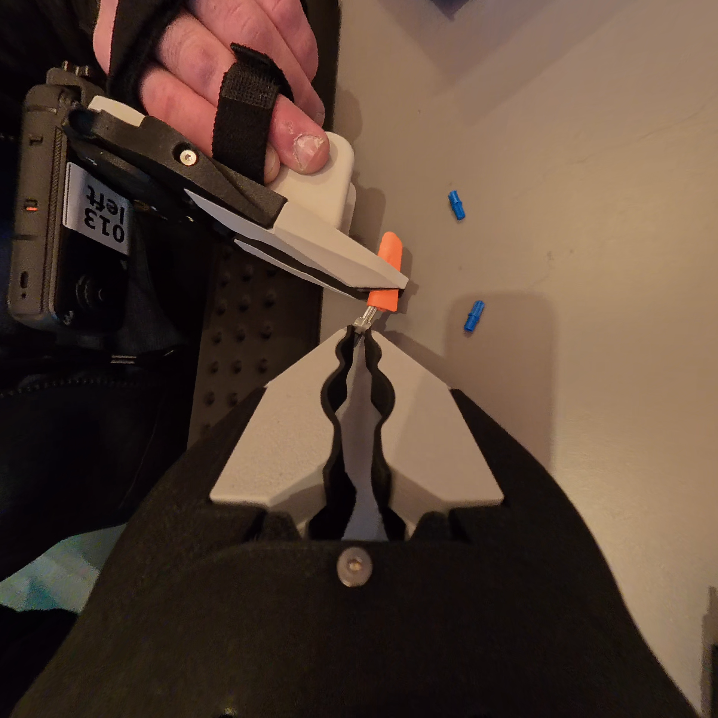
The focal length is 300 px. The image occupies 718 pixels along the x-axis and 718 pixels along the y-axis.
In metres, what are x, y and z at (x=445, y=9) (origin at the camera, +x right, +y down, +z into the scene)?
(0.056, -0.224, 0.193)

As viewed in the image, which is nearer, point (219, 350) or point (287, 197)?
point (287, 197)

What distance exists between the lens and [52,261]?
135 millimetres

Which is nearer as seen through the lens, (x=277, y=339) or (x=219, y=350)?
(x=277, y=339)

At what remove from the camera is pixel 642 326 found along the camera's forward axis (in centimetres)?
12.1

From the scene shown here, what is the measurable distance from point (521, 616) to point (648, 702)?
15 mm

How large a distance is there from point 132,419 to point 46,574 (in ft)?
6.98

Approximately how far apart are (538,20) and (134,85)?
0.677 ft

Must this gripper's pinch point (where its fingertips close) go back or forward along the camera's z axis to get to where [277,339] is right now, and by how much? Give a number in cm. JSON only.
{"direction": "forward", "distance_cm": 3.3}

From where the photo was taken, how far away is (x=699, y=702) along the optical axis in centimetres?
9.8

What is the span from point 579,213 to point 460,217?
0.176 ft

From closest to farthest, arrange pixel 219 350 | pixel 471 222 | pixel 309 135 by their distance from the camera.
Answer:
pixel 309 135 < pixel 471 222 < pixel 219 350

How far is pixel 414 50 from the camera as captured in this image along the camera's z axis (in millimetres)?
199

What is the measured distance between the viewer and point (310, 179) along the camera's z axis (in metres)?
0.14

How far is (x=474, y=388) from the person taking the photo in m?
0.15

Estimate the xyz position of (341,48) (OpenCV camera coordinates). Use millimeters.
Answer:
(-13, -240, 233)

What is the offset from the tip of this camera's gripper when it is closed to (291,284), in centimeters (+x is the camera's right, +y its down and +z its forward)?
(-4.3, -3.2, 3.8)

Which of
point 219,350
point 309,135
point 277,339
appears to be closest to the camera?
point 309,135

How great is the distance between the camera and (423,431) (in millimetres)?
79

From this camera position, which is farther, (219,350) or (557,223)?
(219,350)

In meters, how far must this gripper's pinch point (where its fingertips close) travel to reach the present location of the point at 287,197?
0.07

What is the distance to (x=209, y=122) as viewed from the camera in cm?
12.5

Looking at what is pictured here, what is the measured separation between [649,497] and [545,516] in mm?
89

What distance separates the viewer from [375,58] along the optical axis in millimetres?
215

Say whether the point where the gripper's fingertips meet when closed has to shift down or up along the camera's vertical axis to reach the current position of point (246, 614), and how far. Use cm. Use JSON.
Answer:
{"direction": "down", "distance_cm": 5.2}

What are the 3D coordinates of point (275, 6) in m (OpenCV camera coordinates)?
(-0.036, -0.152, 0.130)

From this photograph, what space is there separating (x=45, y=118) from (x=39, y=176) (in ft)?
0.09
